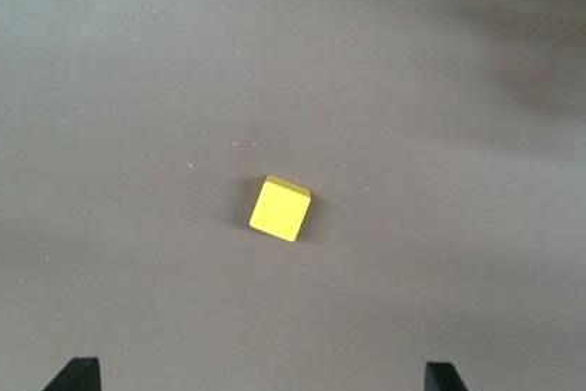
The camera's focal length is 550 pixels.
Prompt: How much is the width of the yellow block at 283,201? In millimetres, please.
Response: Probably around 49 millimetres.

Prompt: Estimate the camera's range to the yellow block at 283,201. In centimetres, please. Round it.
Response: 55 centimetres.

